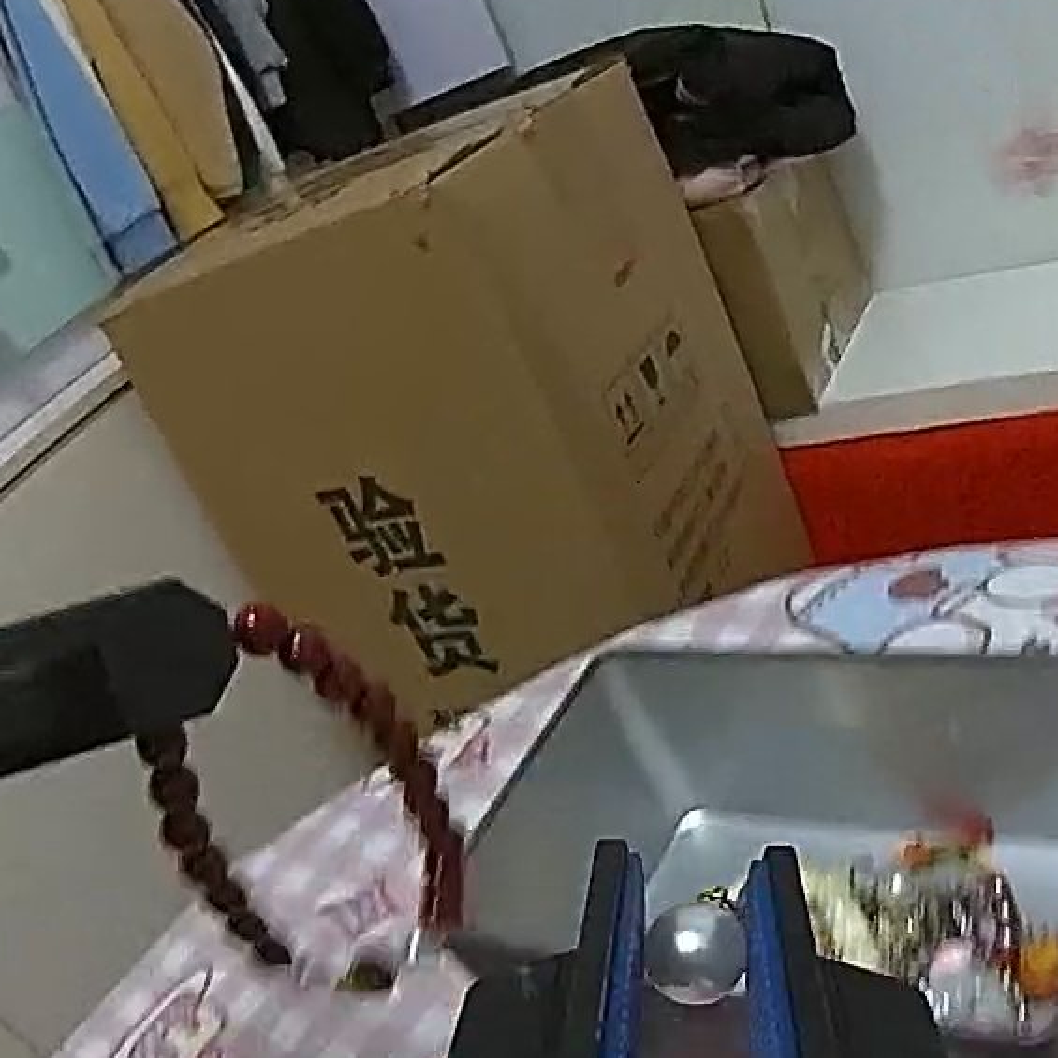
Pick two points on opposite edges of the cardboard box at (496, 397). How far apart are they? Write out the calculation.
Actual size ≈ 52.4 cm
Edges: (213, 518), (719, 303)
Size in the image = sqrt((719 - 213)^2 + (518 - 303)^2) = 550 px
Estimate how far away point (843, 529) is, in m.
1.25
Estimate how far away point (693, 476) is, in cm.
102.0
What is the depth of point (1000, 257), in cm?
136.3
